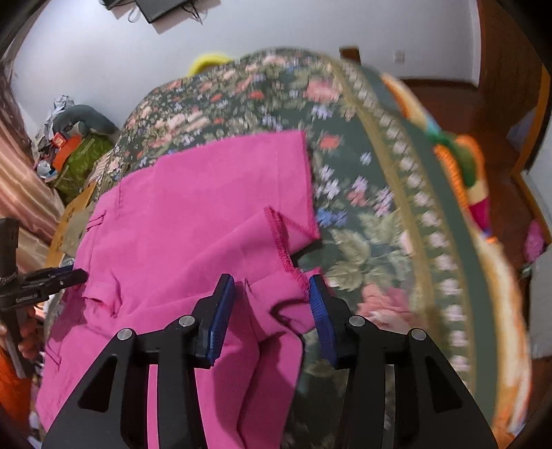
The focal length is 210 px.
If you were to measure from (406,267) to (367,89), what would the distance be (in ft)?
0.737

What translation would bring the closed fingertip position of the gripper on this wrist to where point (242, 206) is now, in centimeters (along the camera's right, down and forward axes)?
(-2.3, -5.5, 4.1)

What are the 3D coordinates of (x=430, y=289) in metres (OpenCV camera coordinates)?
(0.111, 0.041, 0.112)

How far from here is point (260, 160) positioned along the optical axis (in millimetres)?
184

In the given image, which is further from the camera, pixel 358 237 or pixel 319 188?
pixel 319 188

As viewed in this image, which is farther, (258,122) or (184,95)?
(184,95)

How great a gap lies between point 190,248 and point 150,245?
0.179ft

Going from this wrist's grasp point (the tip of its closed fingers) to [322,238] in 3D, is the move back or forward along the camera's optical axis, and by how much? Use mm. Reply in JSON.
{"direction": "forward", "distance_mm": 27}

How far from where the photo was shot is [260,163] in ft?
0.600

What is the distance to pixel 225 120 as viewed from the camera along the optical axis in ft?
0.809

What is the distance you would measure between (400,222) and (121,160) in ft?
2.139

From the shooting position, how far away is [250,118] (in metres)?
0.218

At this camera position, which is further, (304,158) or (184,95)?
(184,95)

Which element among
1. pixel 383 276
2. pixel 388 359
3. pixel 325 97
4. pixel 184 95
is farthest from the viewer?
pixel 184 95

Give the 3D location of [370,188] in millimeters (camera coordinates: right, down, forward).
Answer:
(85, -35, 164)

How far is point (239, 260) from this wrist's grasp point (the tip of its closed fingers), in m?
0.027

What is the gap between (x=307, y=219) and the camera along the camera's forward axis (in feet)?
0.504

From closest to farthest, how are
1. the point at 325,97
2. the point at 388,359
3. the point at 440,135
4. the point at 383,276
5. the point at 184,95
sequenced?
the point at 388,359 < the point at 383,276 < the point at 440,135 < the point at 325,97 < the point at 184,95

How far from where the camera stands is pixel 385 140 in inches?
6.83

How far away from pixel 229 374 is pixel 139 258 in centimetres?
14.7

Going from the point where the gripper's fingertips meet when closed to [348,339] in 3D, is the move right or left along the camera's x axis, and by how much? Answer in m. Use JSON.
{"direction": "right", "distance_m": 0.029}

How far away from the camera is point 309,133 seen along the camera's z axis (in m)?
0.206

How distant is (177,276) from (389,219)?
6.47 inches

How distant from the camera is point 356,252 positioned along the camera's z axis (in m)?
0.146

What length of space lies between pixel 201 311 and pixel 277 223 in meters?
0.075

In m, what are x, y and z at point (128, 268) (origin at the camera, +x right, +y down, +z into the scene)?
(-0.144, 0.040, 0.182)

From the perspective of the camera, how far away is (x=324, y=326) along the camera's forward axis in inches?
3.26
